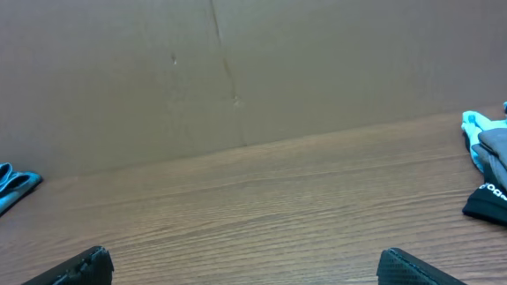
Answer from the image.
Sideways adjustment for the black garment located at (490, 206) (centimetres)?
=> Right by 25.9 cm
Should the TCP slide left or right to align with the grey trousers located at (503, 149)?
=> Right
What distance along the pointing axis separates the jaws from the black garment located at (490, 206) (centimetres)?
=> 18.1 cm
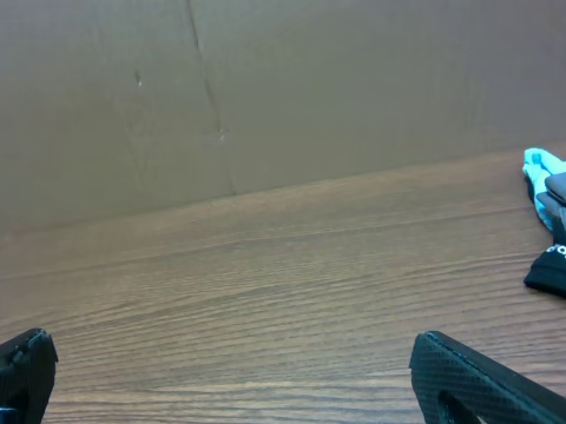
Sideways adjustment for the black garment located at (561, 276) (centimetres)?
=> Right by 25.9 cm
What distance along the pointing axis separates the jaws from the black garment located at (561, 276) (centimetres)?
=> 18.1 cm
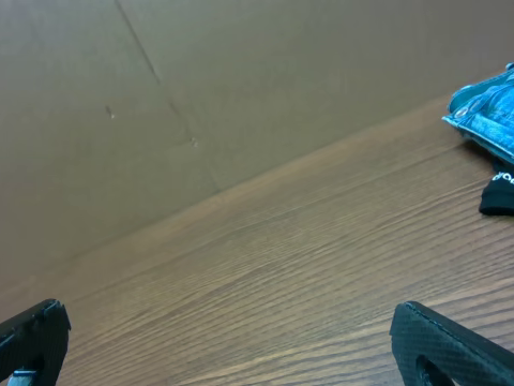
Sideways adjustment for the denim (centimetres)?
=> Right by 26.9 cm
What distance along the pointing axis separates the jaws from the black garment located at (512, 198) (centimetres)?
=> 19.9 cm
